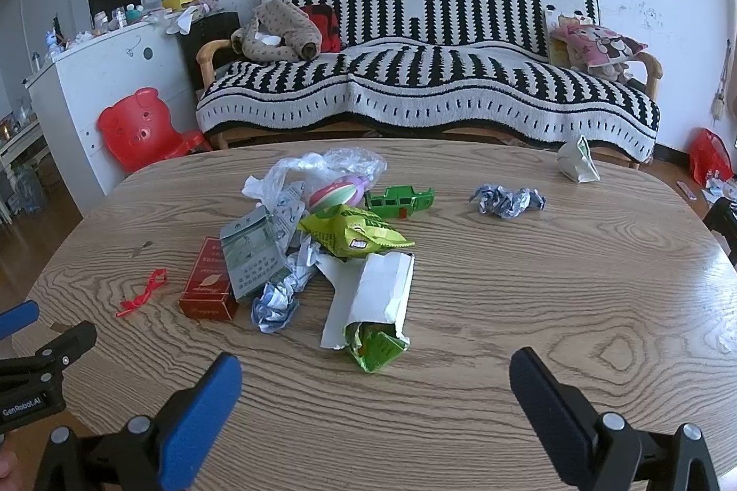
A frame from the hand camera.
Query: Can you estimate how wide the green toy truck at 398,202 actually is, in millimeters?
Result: Something like 37 mm.
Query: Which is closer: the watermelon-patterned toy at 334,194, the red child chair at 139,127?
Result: It's the watermelon-patterned toy.
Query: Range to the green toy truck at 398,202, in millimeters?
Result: I'd estimate 354 mm.
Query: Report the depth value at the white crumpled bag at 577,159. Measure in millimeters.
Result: Roughly 383 mm.
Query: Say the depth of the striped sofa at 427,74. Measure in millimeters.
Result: Looks like 849 mm.
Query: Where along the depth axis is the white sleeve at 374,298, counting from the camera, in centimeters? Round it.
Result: Roughly 25 cm from the viewpoint.
